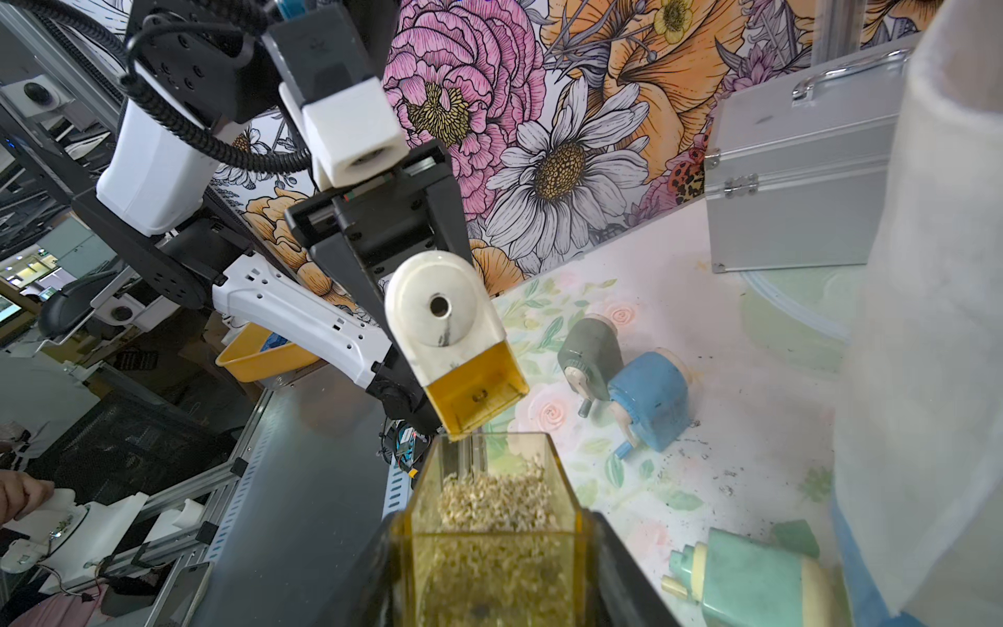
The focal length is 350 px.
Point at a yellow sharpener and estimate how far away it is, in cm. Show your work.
Location: (447, 329)
Edges: (409, 258), (496, 415)
Span in pixels = √((496 - 409)² + (415 - 258)²) = 179 px
Physical span ≈ 8.4 cm
Depth = focal length × physical span / span in pixels = 350 × 8.4 / 179 = 16.4 cm
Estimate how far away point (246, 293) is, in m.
0.35
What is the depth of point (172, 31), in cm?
17.4
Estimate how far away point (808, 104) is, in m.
0.37
